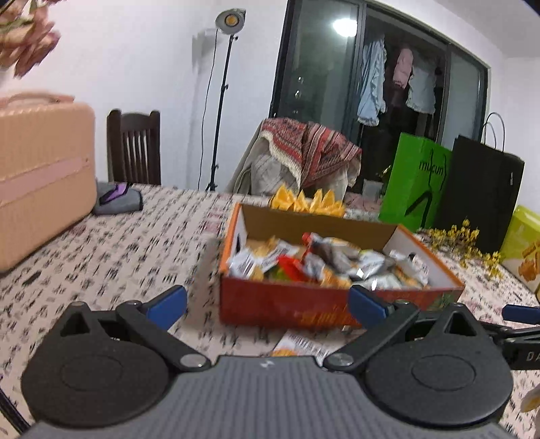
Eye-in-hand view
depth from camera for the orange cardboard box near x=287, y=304 25.2cm.
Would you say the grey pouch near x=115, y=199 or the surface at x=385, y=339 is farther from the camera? The grey pouch near x=115, y=199.
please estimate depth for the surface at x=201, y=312 28.1cm.
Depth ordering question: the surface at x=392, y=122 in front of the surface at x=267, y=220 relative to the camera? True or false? False.
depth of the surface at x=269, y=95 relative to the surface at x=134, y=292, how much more 151.1cm.
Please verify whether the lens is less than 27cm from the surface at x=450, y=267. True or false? False.
